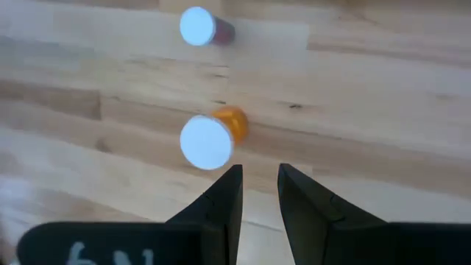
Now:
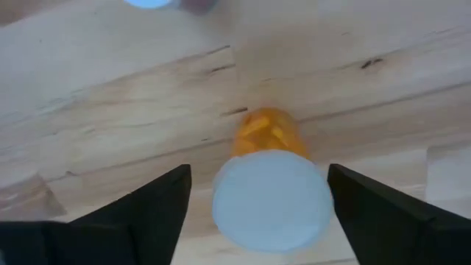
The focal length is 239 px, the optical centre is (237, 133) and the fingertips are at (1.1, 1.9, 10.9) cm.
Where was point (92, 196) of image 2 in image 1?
[123, 116]
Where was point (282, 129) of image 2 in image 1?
[238, 121]
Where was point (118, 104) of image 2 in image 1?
[160, 71]
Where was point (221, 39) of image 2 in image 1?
[226, 62]
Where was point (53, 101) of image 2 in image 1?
[130, 55]
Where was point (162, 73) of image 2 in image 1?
[190, 65]
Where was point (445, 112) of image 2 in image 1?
[326, 150]
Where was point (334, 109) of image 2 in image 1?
[269, 123]
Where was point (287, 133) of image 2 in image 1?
[240, 125]
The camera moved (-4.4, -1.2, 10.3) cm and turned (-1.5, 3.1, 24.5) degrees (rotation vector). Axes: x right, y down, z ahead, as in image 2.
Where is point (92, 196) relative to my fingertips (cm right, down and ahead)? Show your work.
In image 1: (123, 116)
Lens distortion: small
Corrected for the turn = (123, 116) rotated by (1.5, -3.1, -24.5) degrees = (109, 162)
Shift in y = 162 − 196 = -34 px
Pixels from centre = 162 − 133 = 29 px
Depth = (focal length × move down − pixels from centre × move ahead) ÷ shift = (239 × (-1.2) − 29 × 10.3) ÷ (-34) = (-286.8 − 298.7) ÷ (-34) = -585.5 ÷ (-34) = 17.2 cm
Right of the camera ≈ -10.6 cm
Down from the camera ≈ 4.6 cm
From the fingertips = (right, down, depth) − fingertips = (-10.6, 4.6, 17.2) − (1.1, 1.9, 10.9) = (-11.7, 2.7, 6.3) cm
Is that point where the fingertips would close? no
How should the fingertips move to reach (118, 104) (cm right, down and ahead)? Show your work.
In image 1: (160, 71)
Lens distortion: small
Corrected for the turn = (160, 71) rotated by (1.5, -3.1, -24.5) degrees = (125, 104)
Shift in x = 125 − 118 = 7 px, too small to triangulate
Depth by eye ≈ 14.6 cm
Right of the camera = (x − centre x) × depth ÷ focal length = (118 − 237) × 14.6 ÷ 239 = -7.3 cm
Down from the camera = (y − centre y) × depth ÷ focal length = (104 − 133) × 14.6 ÷ 239 = -1.8 cm
From the fingertips = (right, down, depth) − fingertips = (-7.3, -1.8, 14.6) − (1.1, 1.9, 10.9) = (-8.4, -3.7, 3.7) cm
Is that point where the fingertips would close? no
